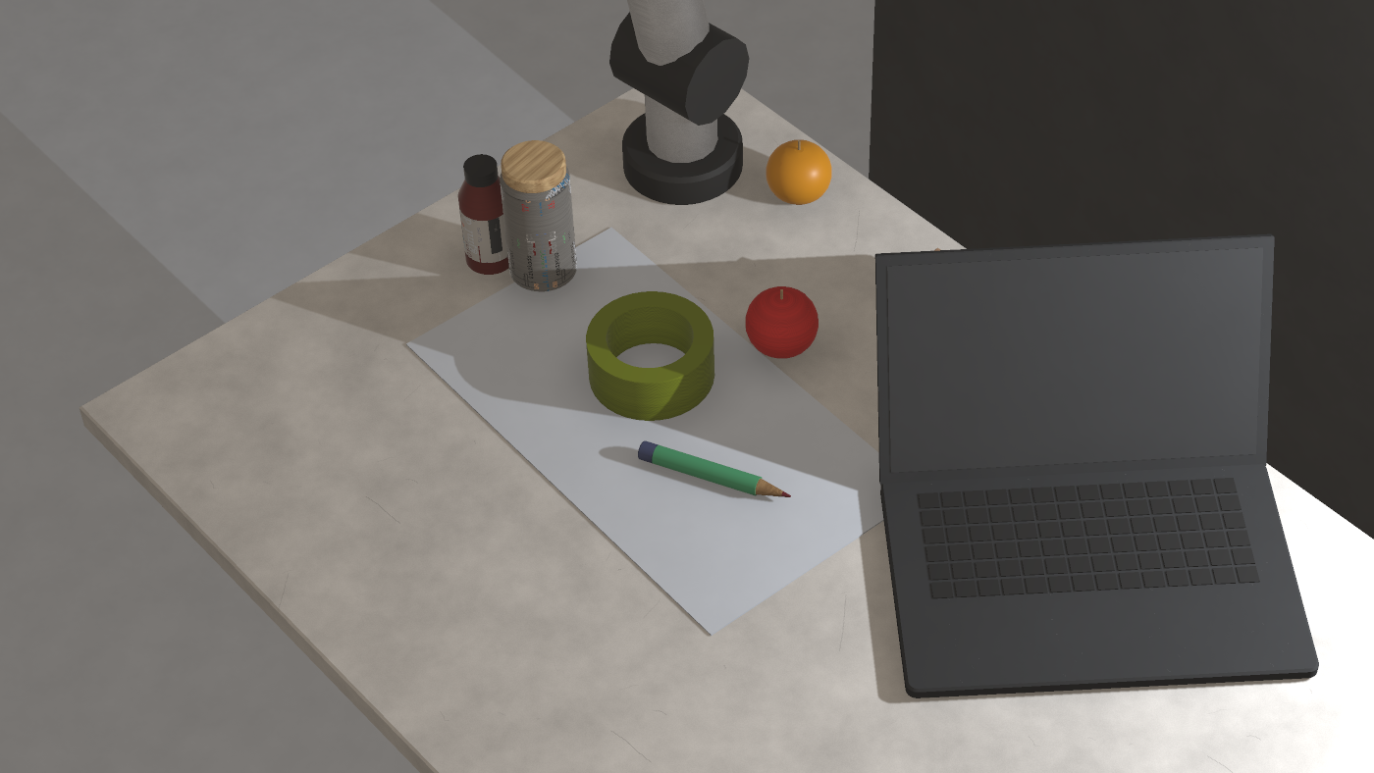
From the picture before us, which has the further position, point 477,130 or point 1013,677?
point 477,130

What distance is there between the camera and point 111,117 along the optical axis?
347.1cm

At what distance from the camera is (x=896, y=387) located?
2084 millimetres

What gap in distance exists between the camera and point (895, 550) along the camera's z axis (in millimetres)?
2062

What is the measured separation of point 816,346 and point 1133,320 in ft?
1.001

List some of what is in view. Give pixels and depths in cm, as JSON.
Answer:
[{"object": "marker", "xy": [707, 470], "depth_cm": 212.3}]

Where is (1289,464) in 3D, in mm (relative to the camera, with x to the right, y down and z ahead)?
(609, 79, 2556)

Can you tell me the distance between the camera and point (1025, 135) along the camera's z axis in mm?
2621

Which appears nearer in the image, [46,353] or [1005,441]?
[1005,441]

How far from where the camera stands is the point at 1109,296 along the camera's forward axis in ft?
6.766

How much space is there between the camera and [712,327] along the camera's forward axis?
7.193 feet

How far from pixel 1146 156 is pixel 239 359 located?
0.905 metres

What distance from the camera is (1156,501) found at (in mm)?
2089

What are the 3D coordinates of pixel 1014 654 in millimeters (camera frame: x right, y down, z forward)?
(258, 211, 1987)

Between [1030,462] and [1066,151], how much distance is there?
570mm

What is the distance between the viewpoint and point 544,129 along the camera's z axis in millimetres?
3429

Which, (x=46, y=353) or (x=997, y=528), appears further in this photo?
(x=46, y=353)

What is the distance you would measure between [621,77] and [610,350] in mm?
272
